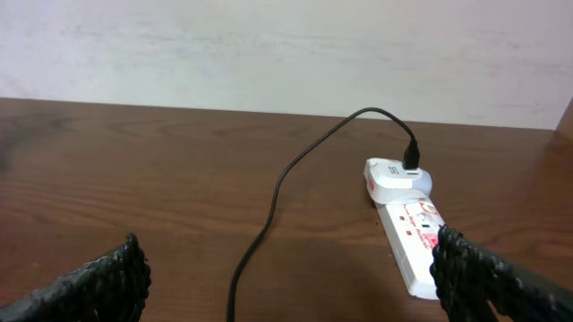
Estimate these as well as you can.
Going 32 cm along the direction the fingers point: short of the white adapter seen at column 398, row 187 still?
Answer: No
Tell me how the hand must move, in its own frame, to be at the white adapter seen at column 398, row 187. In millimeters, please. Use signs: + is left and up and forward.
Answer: (-130, -95, 217)
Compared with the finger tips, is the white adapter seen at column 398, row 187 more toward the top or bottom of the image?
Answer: Top
